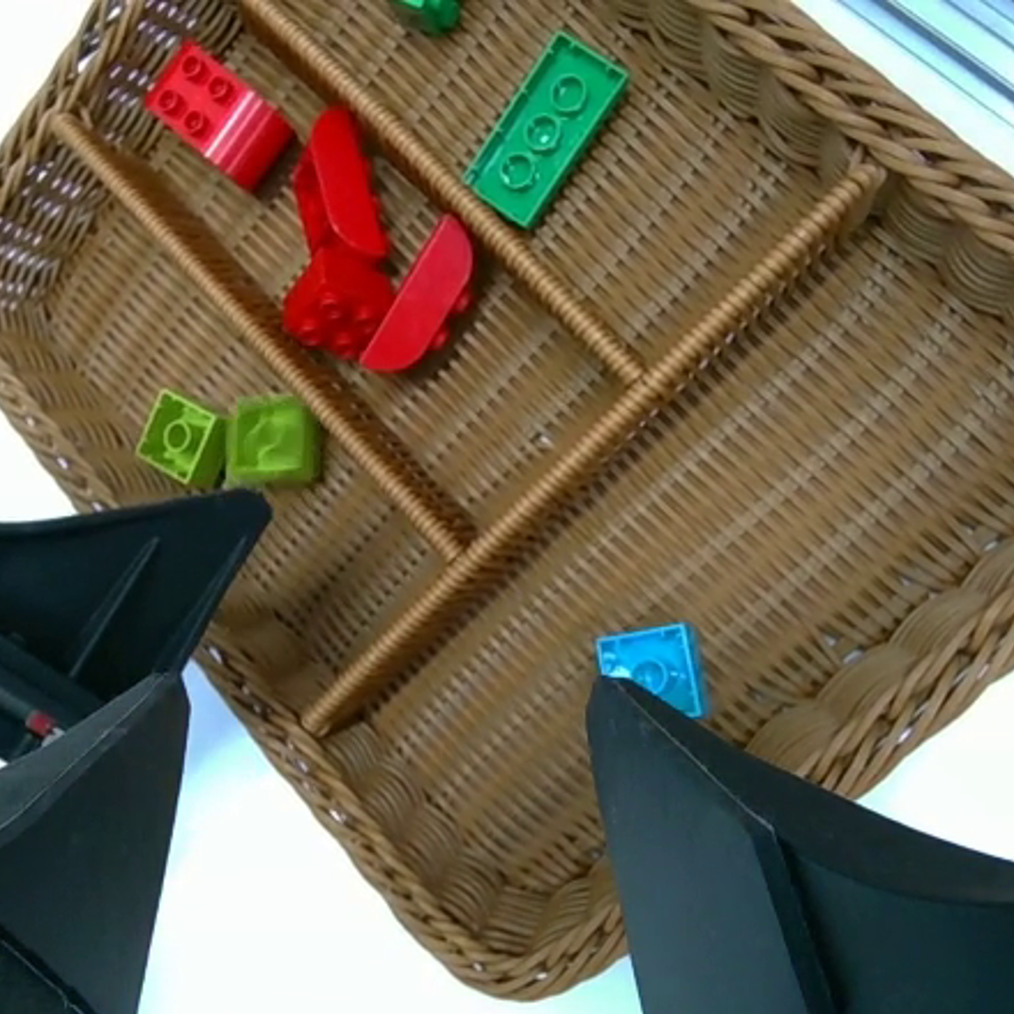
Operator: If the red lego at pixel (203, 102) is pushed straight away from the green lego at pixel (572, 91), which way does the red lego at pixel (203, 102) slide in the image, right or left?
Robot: Left.
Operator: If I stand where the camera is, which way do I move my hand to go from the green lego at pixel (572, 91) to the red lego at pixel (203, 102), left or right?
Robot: Left.
